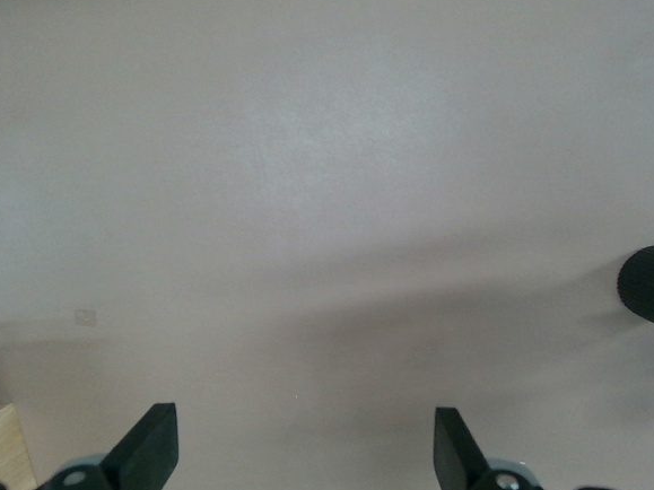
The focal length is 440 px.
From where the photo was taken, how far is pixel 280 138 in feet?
1.77

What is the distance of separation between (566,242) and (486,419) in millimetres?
256

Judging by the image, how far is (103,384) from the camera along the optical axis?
0.60 metres

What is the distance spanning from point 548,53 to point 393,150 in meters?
0.21

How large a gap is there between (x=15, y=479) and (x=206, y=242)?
426mm

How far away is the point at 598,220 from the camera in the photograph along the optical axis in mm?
530

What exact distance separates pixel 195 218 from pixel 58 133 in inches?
7.94

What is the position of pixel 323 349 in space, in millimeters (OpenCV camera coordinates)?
(-4, 138, 574)

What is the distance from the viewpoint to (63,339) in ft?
1.95

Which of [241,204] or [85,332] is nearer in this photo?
[241,204]

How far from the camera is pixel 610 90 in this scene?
50.9 centimetres

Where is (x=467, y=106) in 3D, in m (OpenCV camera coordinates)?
(0.168, -0.166, 0.522)

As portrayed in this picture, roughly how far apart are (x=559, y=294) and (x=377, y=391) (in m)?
0.27

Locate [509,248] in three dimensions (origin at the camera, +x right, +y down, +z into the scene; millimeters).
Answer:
(230, 5, 541)

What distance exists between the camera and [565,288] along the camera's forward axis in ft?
1.78

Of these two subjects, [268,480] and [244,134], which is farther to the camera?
[268,480]

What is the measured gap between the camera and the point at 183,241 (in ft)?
1.86

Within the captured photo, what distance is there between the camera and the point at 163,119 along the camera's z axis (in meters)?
0.55

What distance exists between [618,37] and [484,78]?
159mm

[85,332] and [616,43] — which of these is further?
[85,332]

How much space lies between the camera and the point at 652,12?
0.49m
